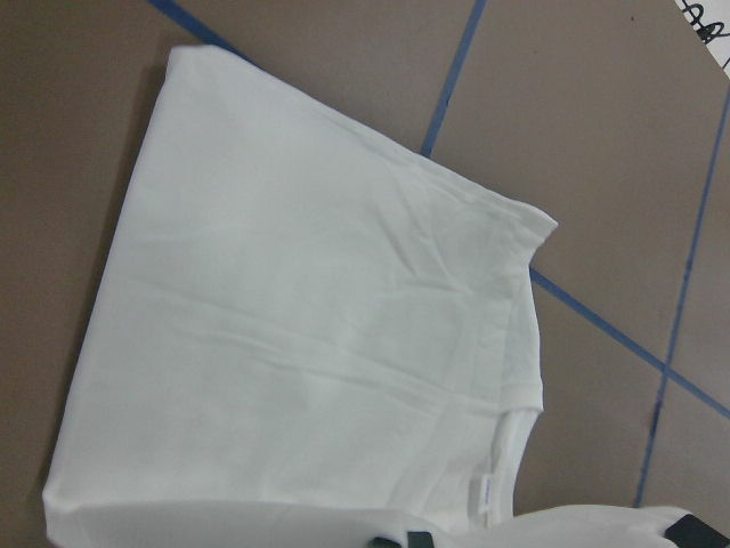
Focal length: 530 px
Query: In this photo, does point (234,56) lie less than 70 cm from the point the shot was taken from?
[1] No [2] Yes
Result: [2]
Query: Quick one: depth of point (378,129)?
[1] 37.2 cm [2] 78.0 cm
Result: [1]
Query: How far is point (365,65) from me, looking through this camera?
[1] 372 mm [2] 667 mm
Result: [1]
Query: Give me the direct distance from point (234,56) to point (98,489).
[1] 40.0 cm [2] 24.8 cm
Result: [2]
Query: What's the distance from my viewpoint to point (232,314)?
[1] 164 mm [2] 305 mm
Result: [2]
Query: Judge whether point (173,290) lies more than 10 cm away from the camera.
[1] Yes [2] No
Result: [1]
